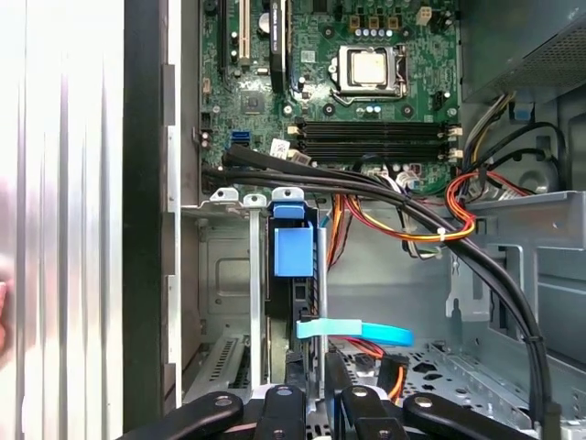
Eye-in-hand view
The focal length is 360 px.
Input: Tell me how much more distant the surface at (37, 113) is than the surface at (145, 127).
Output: roughly 169 millimetres
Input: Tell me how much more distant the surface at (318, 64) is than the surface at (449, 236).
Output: roughly 87 millimetres
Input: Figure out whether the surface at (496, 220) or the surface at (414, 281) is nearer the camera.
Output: the surface at (496, 220)
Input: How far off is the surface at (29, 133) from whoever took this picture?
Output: roughly 345 millimetres
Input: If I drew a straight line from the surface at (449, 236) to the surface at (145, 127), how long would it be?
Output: roughly 206 millimetres
